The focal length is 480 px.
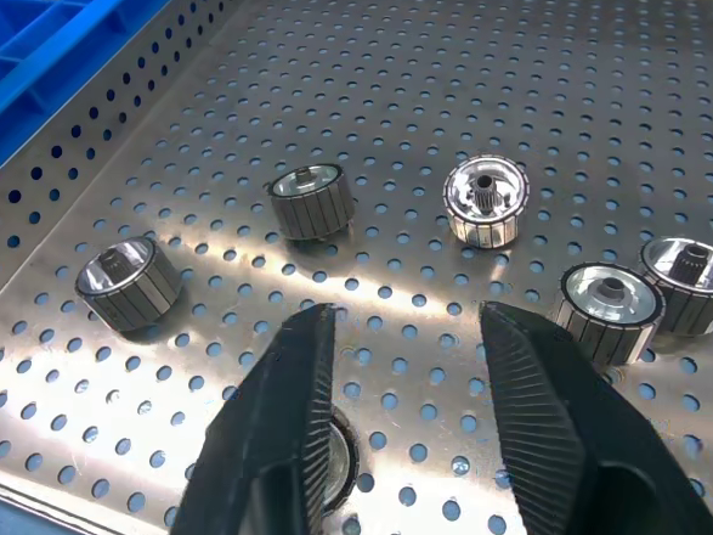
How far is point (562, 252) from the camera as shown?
22.4cm

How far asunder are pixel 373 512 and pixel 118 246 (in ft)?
0.503

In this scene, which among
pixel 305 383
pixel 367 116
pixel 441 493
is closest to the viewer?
pixel 305 383

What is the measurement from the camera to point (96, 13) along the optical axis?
0.876 feet

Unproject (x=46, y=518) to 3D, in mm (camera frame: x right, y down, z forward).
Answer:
(-110, 89, 169)

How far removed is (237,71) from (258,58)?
0.057 feet

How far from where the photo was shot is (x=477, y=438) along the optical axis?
0.179 meters

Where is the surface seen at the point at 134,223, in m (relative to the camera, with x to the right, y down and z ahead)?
(-0.118, -0.024, 0.253)

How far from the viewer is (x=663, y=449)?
0.204 feet

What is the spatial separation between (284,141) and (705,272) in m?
0.213

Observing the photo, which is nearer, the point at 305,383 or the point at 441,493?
the point at 305,383

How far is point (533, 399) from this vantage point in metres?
0.074

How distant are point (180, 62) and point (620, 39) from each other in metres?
0.292

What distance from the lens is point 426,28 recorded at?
1.085ft

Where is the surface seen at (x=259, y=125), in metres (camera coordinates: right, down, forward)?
(-0.058, -0.085, 0.287)

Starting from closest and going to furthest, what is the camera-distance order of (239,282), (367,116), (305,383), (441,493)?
(305,383)
(441,493)
(239,282)
(367,116)

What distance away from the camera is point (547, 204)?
0.240m

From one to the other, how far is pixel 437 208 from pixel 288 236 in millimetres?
77

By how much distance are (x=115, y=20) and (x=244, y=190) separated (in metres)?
0.134

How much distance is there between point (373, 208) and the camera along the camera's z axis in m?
0.247

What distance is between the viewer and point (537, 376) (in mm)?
74

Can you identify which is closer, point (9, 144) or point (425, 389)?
point (425, 389)
